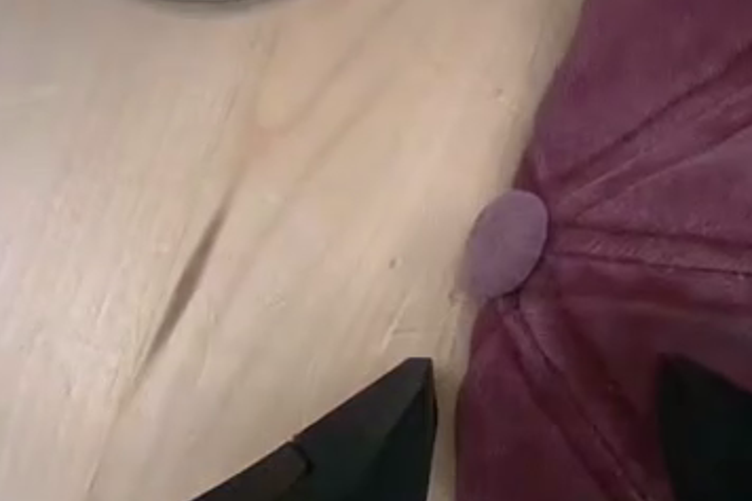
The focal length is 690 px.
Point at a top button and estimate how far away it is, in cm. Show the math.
Pixel: (508, 246)
Edges: (476, 303), (531, 193)
Span in pixels = √((531 − 476)² + (303 − 193)²) = 123 px
Real span ≈ 2.0 cm
Distance from the camera = focal length × real span ÷ span in pixels = 690 × 2.0 ÷ 123 = 11.2 cm
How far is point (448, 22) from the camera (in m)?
0.114
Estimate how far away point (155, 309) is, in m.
0.099
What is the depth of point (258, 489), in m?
0.065
